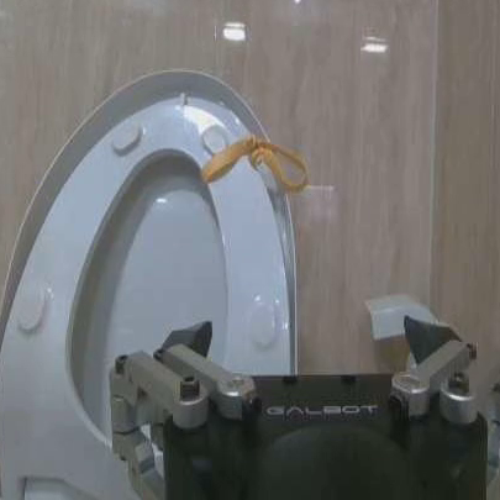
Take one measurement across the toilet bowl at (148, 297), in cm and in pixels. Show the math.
Physical size ~ 37.6 cm
Edge pixels: (11, 271), (294, 326)
Size in pixels = sqrt((294 - 11)**2 + (326 - 271)**2) = 288 px
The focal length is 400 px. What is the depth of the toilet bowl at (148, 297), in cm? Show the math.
Depth = focal length * physical size / size in pixels = 400 * 37.6 / 288 = 52.2 cm
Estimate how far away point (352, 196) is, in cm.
68.2
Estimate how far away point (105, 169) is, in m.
0.560
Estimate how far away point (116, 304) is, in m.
0.561
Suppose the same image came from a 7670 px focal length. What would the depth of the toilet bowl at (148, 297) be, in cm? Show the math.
Depth = focal length * physical size / size in pixels = 7670 * 37.6 / 288 = 1001.4 cm
